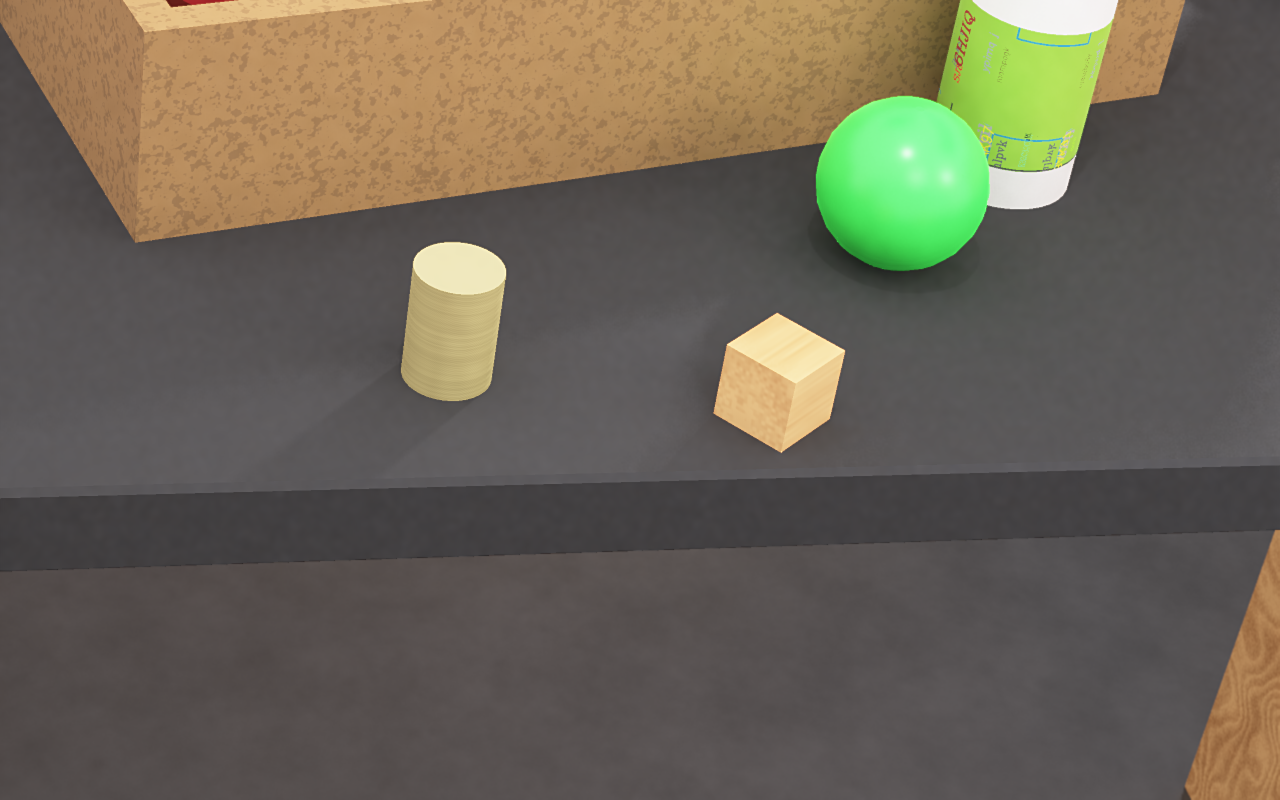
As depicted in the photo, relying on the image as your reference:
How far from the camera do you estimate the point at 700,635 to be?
1.94 metres

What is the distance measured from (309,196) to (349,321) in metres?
0.06

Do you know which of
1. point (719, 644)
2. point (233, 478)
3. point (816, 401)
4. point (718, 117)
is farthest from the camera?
point (719, 644)

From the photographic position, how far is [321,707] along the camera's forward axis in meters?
1.82

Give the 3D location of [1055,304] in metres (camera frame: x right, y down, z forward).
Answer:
(0.137, -0.031, 0.926)

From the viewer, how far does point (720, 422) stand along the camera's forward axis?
84.5cm

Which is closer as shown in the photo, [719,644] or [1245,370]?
[1245,370]

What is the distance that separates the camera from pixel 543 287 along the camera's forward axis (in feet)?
2.92

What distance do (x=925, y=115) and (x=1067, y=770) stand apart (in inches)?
41.56

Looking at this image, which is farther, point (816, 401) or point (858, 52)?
point (858, 52)

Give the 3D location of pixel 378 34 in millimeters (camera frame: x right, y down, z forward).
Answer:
(-81, -114, 874)

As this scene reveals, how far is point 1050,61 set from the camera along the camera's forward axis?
93.8cm

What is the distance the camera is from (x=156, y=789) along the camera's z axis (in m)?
1.74

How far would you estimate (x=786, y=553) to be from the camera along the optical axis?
2025 millimetres

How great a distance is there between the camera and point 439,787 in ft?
5.84

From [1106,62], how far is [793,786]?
0.88 meters

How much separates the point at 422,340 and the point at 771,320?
0.348ft
